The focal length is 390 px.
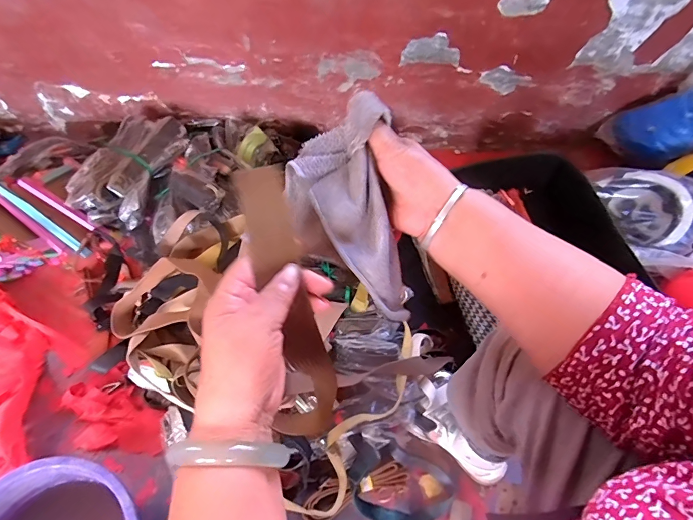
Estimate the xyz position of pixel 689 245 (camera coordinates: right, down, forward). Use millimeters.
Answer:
(713, -30, 821)

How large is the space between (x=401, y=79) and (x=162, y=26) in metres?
0.551

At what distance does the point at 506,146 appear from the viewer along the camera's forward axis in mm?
1120

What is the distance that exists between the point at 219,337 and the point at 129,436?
66.0 cm

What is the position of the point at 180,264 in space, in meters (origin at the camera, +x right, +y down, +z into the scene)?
(-0.293, 0.008, 0.693)

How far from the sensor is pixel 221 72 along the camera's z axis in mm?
959

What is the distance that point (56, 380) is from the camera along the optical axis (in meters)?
0.791

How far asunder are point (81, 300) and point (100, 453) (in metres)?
0.355

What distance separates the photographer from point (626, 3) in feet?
2.705

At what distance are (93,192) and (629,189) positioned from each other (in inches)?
46.00

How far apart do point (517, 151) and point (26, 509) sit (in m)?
1.333

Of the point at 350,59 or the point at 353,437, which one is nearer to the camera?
the point at 353,437

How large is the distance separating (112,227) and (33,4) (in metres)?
0.472

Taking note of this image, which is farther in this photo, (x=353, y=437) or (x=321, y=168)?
(x=353, y=437)

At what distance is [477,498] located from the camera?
0.704 meters

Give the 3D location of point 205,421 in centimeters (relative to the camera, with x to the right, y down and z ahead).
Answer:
(-8.5, 9.7, 23.7)

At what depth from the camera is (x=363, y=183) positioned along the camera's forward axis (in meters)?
0.337

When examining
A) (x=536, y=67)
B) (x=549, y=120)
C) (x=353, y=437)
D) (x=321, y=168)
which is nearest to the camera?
(x=321, y=168)

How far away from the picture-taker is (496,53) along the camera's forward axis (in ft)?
2.960

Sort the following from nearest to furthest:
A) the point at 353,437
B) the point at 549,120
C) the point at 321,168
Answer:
the point at 321,168
the point at 353,437
the point at 549,120

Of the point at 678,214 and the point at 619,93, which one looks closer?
the point at 678,214

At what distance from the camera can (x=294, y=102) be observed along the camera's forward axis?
102.5 centimetres

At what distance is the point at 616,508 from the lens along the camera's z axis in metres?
0.241
